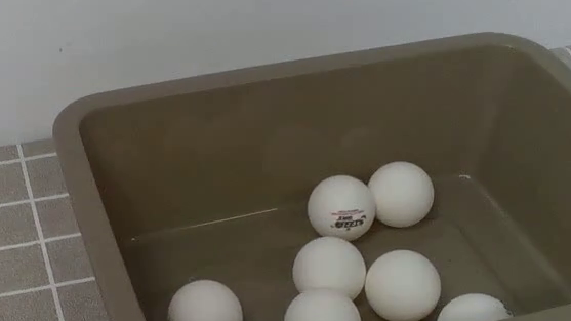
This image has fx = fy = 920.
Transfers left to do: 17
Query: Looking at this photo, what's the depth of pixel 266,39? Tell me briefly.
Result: The photo places pixel 266,39 at a depth of 25.7 in.
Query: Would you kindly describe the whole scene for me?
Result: An olive-brown rectangular bin holds several white balls, one of which has printed markings on it. The bin sits on a grey surface with a grid of pale lines, and a plain light-colored wall is behind it.
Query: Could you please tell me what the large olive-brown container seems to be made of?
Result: It seems to be made of smooth, molded plastic.
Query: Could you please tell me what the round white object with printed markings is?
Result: A white ball, like a ping-pong ball.
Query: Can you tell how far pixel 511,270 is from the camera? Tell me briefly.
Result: Pixel 511,270 appears at a camera distance of 22.2 in.
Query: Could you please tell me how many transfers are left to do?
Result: 17 transfers
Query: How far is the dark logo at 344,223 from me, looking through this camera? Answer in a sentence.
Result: Seen from the camera, the dark logo at 344,223 lies at a depth of 21.8 in.
